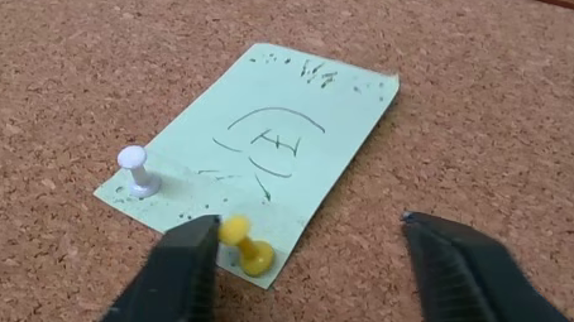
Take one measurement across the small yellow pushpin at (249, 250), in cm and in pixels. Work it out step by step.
Actual span ≈ 1.4 cm
Opposite edges: (224, 221), (266, 269)
Span in pixels = √((266 − 224)² + (269 − 221)²) = 64 px
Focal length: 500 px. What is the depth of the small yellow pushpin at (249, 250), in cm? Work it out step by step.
Distance from the camera = focal length × actual span ÷ span in pixels = 500 × 1.4 ÷ 64 = 10.9 cm
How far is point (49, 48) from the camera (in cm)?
16.1
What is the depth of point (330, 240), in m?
0.11
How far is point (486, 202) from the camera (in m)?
0.12
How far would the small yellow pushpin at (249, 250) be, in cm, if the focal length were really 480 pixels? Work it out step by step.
Distance from the camera = focal length × actual span ÷ span in pixels = 480 × 1.4 ÷ 64 = 10.5 cm
